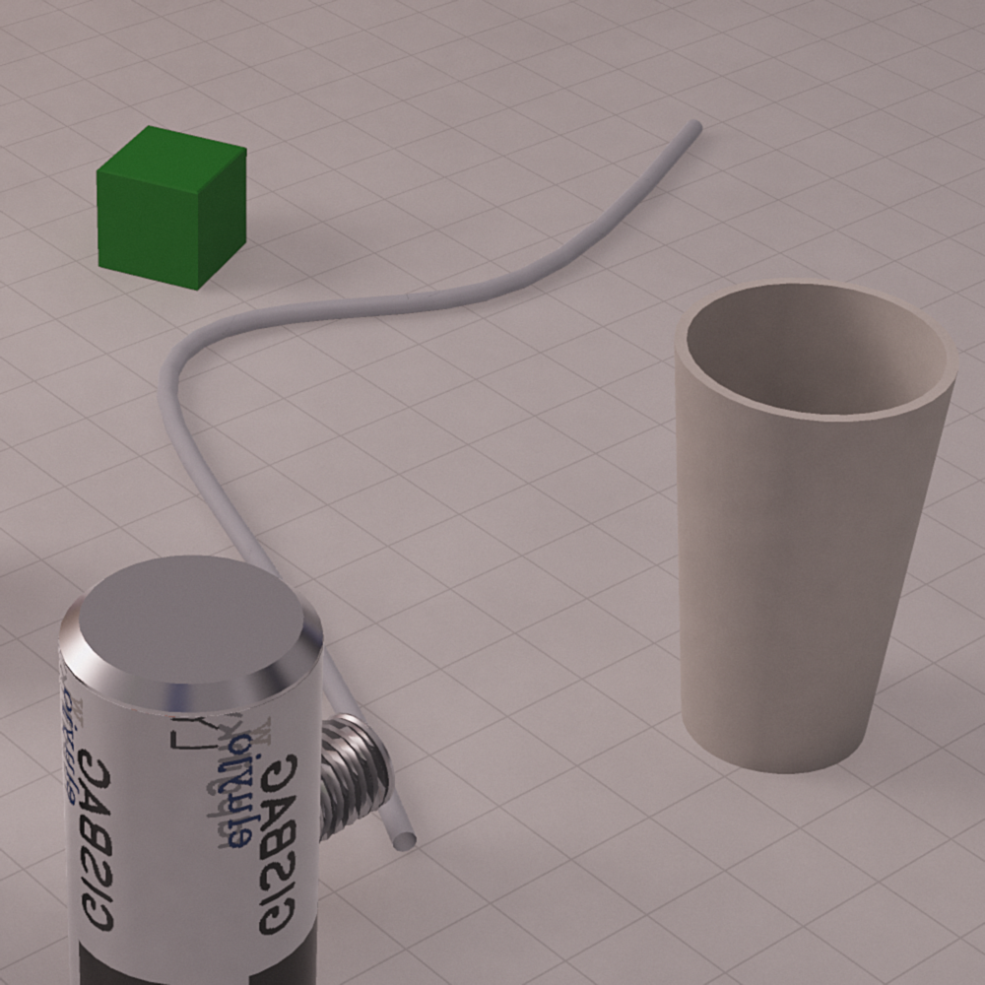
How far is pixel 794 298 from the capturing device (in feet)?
2.70

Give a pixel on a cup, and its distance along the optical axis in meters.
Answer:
(798, 507), 0.781 meters

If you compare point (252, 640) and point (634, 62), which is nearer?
point (252, 640)

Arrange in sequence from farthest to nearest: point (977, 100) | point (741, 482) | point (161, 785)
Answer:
point (977, 100)
point (741, 482)
point (161, 785)

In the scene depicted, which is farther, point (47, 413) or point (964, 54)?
point (964, 54)

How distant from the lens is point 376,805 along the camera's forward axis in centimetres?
78.7

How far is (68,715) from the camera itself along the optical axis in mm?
647

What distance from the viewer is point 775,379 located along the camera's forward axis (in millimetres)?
832

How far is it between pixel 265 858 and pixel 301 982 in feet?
0.14

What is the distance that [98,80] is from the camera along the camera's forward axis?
1.16 m

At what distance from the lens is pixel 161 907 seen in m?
0.66

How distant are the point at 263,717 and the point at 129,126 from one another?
527 millimetres

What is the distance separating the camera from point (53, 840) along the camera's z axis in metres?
0.80

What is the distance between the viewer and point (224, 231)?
1039 mm

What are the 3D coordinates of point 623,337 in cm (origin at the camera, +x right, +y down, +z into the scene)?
(4.1, -4.9, 102.0)

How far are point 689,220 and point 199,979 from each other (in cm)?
48.1

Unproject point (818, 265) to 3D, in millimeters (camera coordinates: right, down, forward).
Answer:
(107, -75, 1065)
